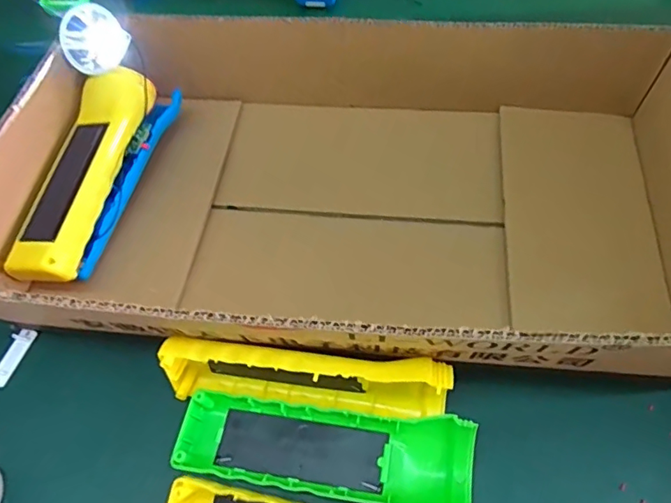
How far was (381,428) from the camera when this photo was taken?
264 mm

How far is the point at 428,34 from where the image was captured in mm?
329

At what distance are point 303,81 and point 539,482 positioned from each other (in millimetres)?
310

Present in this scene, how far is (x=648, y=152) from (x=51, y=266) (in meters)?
0.39

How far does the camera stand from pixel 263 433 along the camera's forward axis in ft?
0.91

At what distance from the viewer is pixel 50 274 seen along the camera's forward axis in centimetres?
29.5

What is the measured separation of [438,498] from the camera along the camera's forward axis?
0.25 meters

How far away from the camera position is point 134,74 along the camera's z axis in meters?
0.35

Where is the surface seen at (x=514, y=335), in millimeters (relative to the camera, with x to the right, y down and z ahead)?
(79, 37, 217)

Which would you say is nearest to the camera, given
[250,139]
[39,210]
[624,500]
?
[624,500]

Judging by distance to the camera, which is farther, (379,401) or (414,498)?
(379,401)

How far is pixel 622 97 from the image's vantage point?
0.35m

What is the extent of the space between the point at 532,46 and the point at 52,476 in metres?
0.40

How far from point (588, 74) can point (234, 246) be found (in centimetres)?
27.2

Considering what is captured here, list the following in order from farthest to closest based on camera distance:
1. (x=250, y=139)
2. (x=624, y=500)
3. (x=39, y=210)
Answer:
(x=250, y=139)
(x=39, y=210)
(x=624, y=500)

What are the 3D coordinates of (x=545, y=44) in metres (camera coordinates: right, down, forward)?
(0.138, -0.136, 0.320)

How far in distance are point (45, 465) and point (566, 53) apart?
41.8 cm

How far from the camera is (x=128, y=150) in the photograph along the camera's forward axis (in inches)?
13.46

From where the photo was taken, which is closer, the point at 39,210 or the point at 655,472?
the point at 655,472

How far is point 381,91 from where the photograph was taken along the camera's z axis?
36.9 cm

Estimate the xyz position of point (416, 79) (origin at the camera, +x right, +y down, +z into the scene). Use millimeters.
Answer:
(59, -125, 357)

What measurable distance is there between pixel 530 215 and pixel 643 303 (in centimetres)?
8.6

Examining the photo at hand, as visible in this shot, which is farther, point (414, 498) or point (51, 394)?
point (51, 394)
